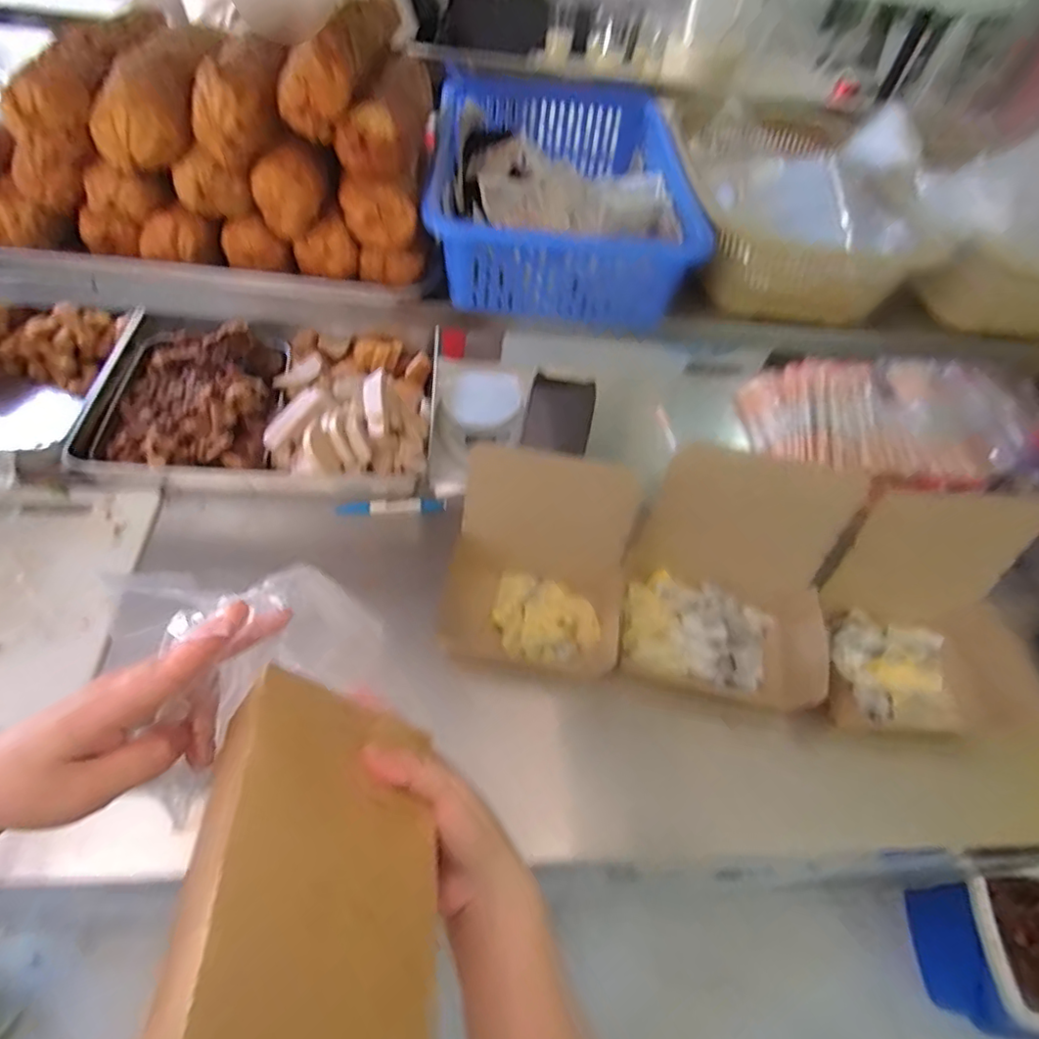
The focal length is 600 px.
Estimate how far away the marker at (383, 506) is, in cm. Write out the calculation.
Opposite edges: (335, 508), (446, 504)
True size across the line of sight ≈ 14.0 cm
Size in the image = √((446 - 335)² + (508 - 504)²) = 111 px
Distance from the camera = focal length · true size / size in the image = 600 · 14.0 / 111 = 75.7 cm
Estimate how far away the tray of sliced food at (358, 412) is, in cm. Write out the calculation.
Opposite edges: (266, 425), (430, 425)
True size across the line of sight ≈ 21.6 cm
Size in the image = 430 - 266 = 164 px
Distance from the camera = focal length · true size / size in the image = 600 · 21.6 / 164 = 79.0 cm
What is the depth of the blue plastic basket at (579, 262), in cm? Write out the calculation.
Opposite edges: (423, 224), (711, 224)
True size across the line of sight ≈ 28.3 cm
Size in the image = 711 - 423 = 288 px
Distance from the camera = focal length · true size / size in the image = 600 · 28.3 / 288 = 59.0 cm
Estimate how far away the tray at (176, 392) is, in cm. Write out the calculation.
Opposite edges: (88, 403), (277, 403)
True size across the line of sight ≈ 23.8 cm
Size in the image = 277 - 88 = 189 px
Distance from the camera = focal length · true size / size in the image = 600 · 23.8 / 189 = 75.6 cm
